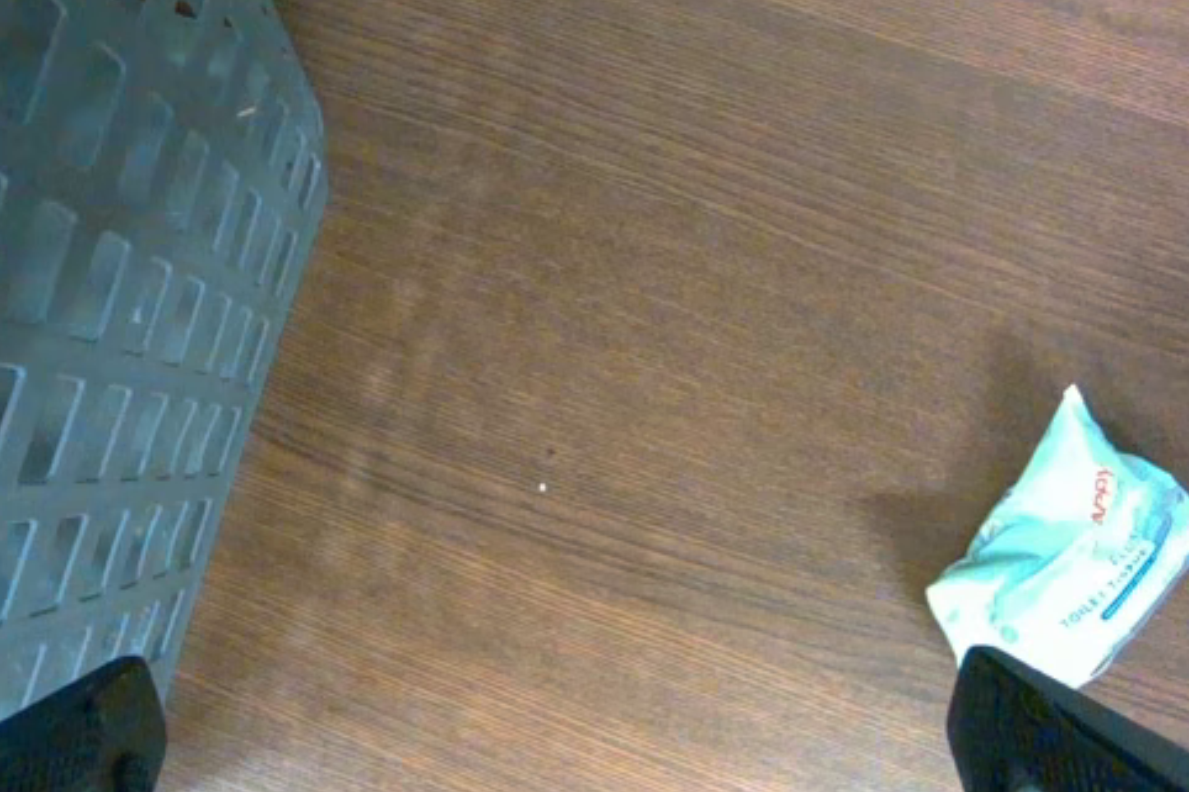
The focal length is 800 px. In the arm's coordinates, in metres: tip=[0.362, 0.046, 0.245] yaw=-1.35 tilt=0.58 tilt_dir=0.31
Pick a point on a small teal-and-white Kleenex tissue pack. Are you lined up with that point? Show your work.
Small teal-and-white Kleenex tissue pack: pixel (1094, 534)
Spot straight below the gripper: (593, 564)
Error right in the image ≈ 0.193 m
Error up in the image ≈ 0.016 m
Image right, in the arm's axes = (cos(yaw), sin(yaw)) = (cos(-1.35), sin(-1.35)) = (0.219, -0.976)
Image up, in the arm's axes = (-sin(yaw), cos(yaw)) = (0.976, 0.219)
Move = error right * image right + error up * image up = 0.193 * (0.219, -0.976) + 0.016 * (0.976, 0.219) = (0.058, -0.185) m
New position = tip + move = (0.362, 0.046) + (0.058, -0.185) = (0.420, -0.139) m
Distance to move = sqrt(0.058^2 + (-0.185)^2) = 0.194 m
Lined up (within 0.02 m)? 0.194 >= 0.02, so no
